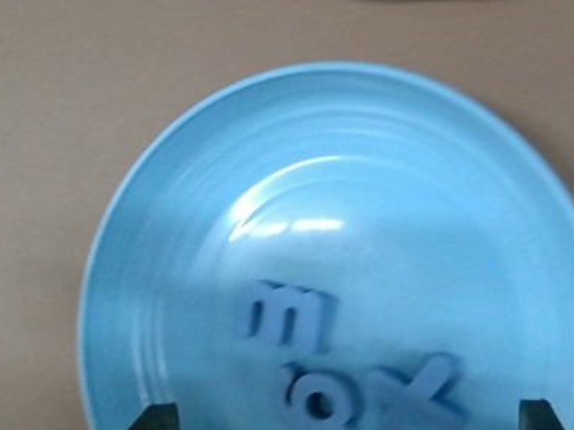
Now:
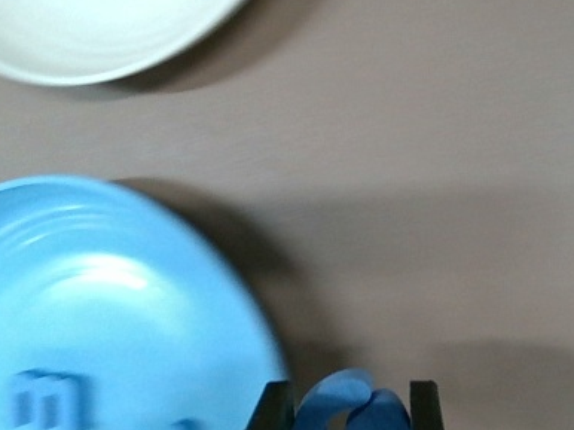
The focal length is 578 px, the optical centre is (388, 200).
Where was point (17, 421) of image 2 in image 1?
[247, 332]
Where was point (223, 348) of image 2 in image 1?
[521, 282]
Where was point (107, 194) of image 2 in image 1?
[433, 90]
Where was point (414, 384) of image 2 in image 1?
on the gripper
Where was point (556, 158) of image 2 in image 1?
out of view
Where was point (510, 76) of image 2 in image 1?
out of view
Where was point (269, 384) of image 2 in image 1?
on the gripper
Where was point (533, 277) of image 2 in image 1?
out of view
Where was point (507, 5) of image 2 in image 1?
out of view
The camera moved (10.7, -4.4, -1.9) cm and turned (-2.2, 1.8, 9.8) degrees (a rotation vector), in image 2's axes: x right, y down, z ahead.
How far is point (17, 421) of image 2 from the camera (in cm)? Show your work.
Same point in image 1: (247, 332)
Lens distortion: small
Corrected for the turn = (247, 332) rotated by (2.2, -1.8, -9.8) degrees = (252, 333)
Shift in x = 252 - 17 = 235 px
Pixels from centre = 252 - 388 = -136 px
Depth = (focal length × move right - pixels from centre × move ahead) / shift = (578 × 10.7 - (-136) × (-1.9)) / 235 = (6184.6 - 258.4) / 235 = 5926.2 / 235 = 25.2 cm
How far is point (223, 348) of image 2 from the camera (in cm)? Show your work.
Same point in image 1: (521, 282)
Lens distortion: small
Corrected for the turn = (521, 282) rotated by (2.2, -1.8, -9.8) degrees = (512, 237)
Shift in x = 512 - 223 = 289 px
Pixels from centre = 512 - 388 = 124 px
Depth = (focal length × move right - pixels from centre × move ahead) / shift = (578 × 10.7 - 124 × (-1.9)) / 289 = (6184.6 - (-235.6)) / 289 = 6420.2 / 289 = 22.2 cm
